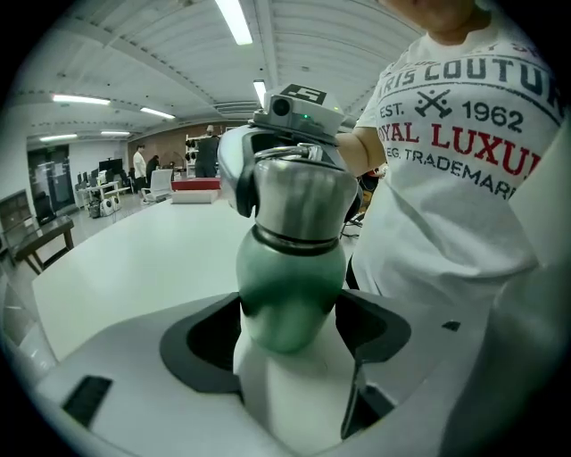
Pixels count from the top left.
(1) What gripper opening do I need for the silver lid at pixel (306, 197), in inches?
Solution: Around 1.6 inches.
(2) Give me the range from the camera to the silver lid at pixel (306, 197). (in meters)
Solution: Around 0.050 meters.
